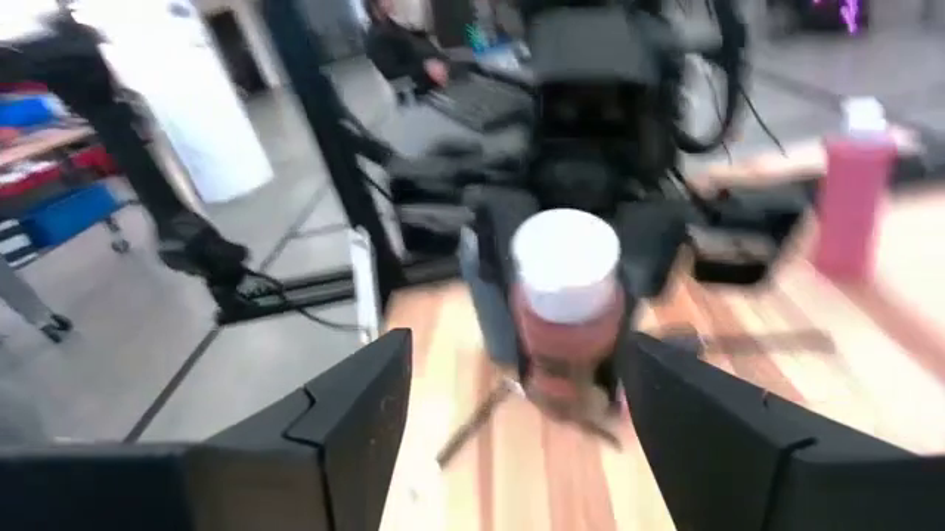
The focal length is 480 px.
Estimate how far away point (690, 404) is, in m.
0.076
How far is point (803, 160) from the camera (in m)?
0.711
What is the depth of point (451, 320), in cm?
60.0
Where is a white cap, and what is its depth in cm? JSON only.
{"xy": [566, 242], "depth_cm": 13.3}
